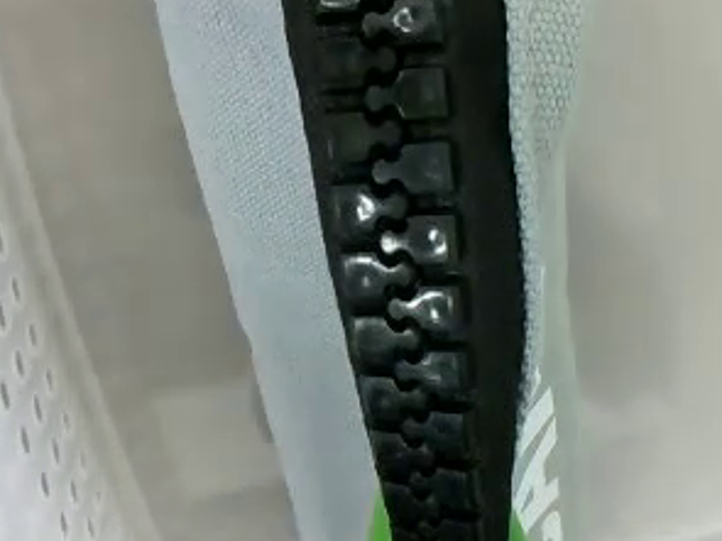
Prompt: Is pixel x=461, y=265 less than 56mm away from where the picture was taken?
Response: No.

Prompt: Is pixel x=461, y=309 less than 50mm away from where the picture was taken?
Response: No.

Prompt: Is pixel x=343, y=18 less than 40mm away from where the picture was taken?
Response: No.

